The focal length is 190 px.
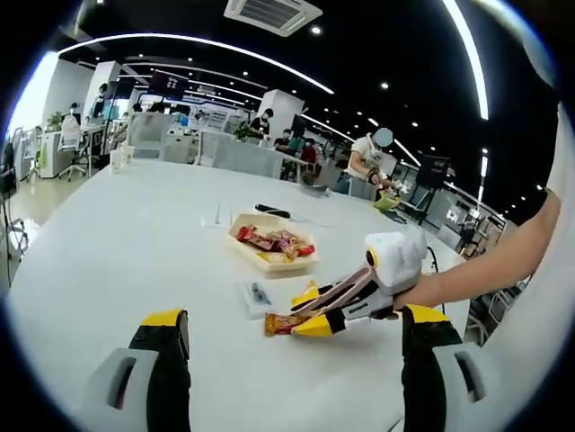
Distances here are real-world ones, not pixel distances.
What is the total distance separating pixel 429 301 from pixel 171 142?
2.563m

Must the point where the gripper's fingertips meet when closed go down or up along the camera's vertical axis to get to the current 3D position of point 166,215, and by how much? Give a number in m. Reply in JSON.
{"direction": "up", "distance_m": 0.065}

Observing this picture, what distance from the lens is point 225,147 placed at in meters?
0.990

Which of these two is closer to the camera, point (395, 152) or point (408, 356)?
point (408, 356)

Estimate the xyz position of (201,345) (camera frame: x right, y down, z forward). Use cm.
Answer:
(-11.0, 15.0, 17.7)

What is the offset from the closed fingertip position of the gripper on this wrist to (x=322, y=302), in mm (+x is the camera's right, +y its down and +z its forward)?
(48, 68, 134)

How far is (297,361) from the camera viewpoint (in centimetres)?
20.2

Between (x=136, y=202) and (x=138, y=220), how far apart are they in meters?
0.109

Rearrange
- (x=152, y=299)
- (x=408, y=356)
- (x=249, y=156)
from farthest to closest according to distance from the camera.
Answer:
(x=249, y=156) > (x=152, y=299) > (x=408, y=356)

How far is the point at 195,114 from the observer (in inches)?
198.76

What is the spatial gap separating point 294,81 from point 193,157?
3.670m

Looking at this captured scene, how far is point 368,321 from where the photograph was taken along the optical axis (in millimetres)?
202

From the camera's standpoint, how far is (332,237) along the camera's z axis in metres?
0.621

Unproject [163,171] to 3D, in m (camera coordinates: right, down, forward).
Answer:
(-0.536, -0.209, 0.647)

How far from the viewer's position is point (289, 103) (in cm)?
485.0

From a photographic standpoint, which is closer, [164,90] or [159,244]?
[159,244]

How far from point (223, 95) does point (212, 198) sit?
265.76 inches

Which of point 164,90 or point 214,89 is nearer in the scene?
point 164,90

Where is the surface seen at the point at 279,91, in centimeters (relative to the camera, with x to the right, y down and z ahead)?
(-35.1, -375.1, 457.2)

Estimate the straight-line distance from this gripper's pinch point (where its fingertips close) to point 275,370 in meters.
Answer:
0.144

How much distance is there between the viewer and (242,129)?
9.305 ft

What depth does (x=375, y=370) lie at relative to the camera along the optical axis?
203 mm

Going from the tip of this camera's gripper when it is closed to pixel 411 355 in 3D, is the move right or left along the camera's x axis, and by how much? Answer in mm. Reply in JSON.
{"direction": "right", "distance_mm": 59}

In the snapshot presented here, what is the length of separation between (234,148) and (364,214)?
868 millimetres

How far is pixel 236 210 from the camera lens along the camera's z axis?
559 mm

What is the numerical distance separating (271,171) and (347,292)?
3.578 ft

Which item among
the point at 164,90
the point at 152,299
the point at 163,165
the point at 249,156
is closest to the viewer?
the point at 152,299
